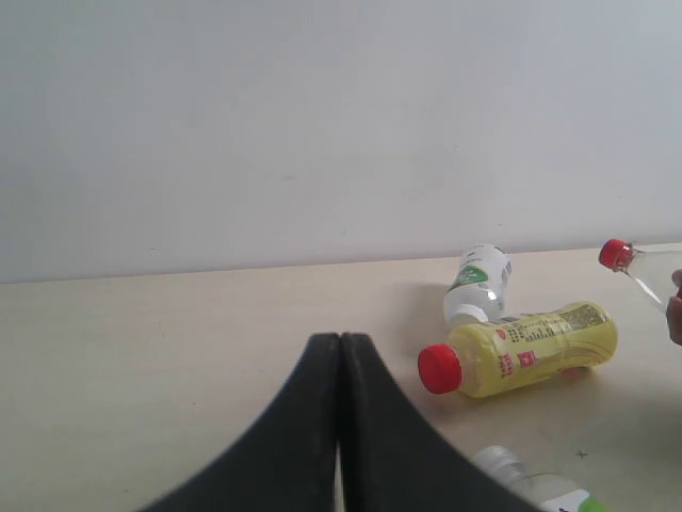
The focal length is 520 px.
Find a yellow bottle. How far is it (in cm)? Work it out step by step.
Pixel: (491, 357)
Edges: (509, 318), (526, 384)
Span in the image = sqrt((526 - 509)^2 + (384 - 318)^2) = 68 px
Actual span: about 5.8 cm
Distance from the camera = focal length * actual span / span in the image = 520 * 5.8 / 68 = 44.4 cm
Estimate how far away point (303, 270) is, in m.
0.708
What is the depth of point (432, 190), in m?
0.746
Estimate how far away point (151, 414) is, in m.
0.433
